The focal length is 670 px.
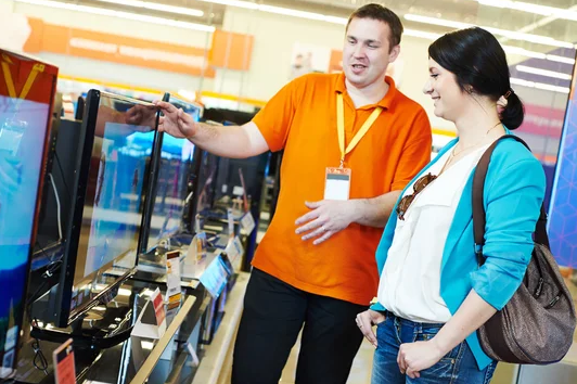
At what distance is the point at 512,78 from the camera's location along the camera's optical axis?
4.84 metres

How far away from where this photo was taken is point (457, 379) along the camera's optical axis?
159 centimetres

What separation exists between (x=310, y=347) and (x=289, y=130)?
2.57ft

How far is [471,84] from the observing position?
161 centimetres

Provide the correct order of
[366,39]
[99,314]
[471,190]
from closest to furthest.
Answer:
[471,190], [99,314], [366,39]

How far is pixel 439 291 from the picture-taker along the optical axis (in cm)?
158

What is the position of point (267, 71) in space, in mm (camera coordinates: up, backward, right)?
(2070, -11416, -362)

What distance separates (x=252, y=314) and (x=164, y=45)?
6821mm

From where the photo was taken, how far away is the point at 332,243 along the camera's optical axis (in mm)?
2287

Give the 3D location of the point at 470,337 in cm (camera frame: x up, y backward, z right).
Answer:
(-34, -157, 43)

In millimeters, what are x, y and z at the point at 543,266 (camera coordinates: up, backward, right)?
(-179, -1601, 614)

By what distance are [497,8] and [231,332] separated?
11.0ft

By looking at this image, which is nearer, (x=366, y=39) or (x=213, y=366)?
(x=366, y=39)

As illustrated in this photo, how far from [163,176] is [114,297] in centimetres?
66

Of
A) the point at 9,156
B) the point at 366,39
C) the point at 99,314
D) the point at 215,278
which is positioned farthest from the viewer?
the point at 215,278

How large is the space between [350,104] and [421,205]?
31.2 inches

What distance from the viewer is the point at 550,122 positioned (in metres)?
4.15

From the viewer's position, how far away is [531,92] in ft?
14.6

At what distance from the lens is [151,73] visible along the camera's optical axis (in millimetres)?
8723

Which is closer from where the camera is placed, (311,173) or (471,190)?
(471,190)

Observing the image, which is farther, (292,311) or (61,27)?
(61,27)

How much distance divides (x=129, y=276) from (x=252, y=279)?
1.67 feet

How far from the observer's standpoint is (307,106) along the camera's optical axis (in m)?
2.39
